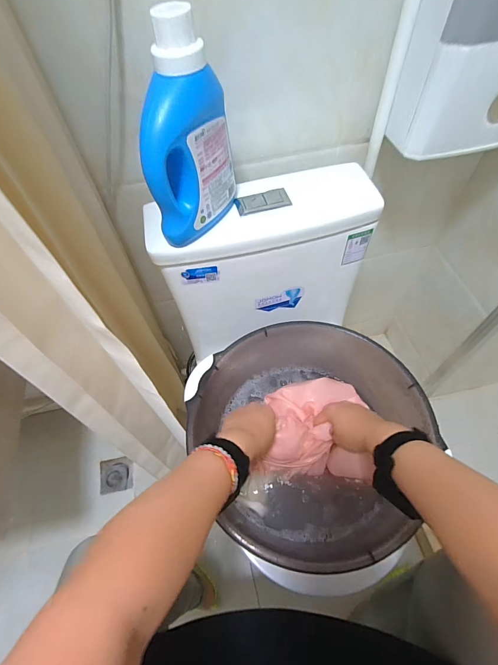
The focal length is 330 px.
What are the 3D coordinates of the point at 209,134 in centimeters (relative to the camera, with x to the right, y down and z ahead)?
(-4.9, -23.9, 41.8)

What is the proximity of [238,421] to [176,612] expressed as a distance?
1.566 ft

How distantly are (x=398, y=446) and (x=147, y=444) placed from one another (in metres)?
0.436

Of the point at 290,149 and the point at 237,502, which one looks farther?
the point at 290,149

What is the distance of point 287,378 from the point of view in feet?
2.155

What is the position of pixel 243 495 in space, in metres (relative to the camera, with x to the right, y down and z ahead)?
(-0.010, 0.267, 0.522)

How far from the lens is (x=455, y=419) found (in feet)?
3.619

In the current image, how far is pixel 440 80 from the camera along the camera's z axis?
0.462 meters

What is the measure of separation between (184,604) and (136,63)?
3.051ft

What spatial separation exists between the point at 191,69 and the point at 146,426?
52.0 cm

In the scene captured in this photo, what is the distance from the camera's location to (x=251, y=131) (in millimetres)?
563

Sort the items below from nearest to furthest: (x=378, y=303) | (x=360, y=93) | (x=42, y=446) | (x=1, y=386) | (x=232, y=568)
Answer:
(x=360, y=93), (x=1, y=386), (x=232, y=568), (x=42, y=446), (x=378, y=303)

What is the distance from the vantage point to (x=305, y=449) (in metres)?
0.526

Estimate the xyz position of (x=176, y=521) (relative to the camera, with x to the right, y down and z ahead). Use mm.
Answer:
(-59, 153, 258)

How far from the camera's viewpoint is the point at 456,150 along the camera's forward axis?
532 millimetres

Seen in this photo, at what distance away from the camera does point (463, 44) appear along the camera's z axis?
431 millimetres

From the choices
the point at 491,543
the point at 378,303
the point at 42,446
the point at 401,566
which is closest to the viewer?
the point at 491,543

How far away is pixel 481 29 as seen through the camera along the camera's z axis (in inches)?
16.47

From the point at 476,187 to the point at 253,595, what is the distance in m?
1.095

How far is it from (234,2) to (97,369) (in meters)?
0.499

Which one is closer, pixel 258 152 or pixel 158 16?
pixel 158 16

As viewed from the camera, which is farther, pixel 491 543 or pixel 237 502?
pixel 237 502

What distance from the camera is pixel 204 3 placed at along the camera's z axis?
1.454 ft
